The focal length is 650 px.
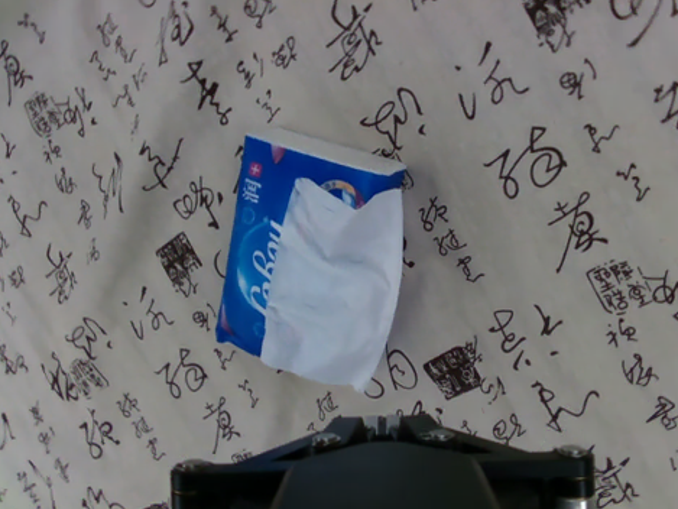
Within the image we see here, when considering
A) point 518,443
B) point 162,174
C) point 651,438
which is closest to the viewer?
point 651,438

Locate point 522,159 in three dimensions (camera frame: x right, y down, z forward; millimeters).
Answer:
(106, -55, 373)

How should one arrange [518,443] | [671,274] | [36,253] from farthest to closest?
1. [36,253]
2. [518,443]
3. [671,274]

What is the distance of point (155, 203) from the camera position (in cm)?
48.1

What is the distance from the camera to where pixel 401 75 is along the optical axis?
392mm

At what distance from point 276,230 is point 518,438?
0.202 meters

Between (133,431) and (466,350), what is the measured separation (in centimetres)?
29.5

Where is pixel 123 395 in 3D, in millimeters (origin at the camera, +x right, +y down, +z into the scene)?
(-173, 114, 543)

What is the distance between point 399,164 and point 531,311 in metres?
0.120

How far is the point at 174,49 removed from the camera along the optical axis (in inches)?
17.00

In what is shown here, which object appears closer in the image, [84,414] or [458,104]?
[458,104]

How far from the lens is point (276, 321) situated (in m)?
0.402

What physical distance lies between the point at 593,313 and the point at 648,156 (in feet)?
0.310

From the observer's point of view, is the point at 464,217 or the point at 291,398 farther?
the point at 291,398

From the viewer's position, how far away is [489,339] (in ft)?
1.321

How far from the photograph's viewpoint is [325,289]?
38.4 centimetres

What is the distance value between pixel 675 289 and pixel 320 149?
22.0 cm

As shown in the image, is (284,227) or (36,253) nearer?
(284,227)

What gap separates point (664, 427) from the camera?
373mm

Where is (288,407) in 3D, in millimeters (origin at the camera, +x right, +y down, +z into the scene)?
(-37, 111, 480)

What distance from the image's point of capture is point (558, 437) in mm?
400

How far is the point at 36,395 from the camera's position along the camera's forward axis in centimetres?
58.4

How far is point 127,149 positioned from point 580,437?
1.184 feet
